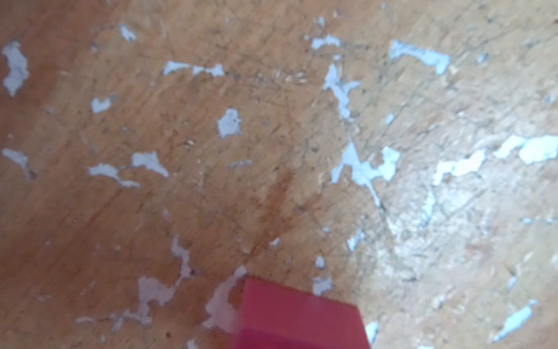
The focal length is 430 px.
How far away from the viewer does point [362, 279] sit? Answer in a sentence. Relative to the camera, point [362, 279] sits at a depth of 11.2 centimeters.
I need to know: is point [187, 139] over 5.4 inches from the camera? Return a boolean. False
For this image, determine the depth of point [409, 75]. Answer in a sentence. From the viewpoint of this photo, point [409, 75] is 9.9 centimeters away.
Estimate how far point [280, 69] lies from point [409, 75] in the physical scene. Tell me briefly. Going straight from point [409, 75] to point [280, 69] covers 3.0 centimeters.
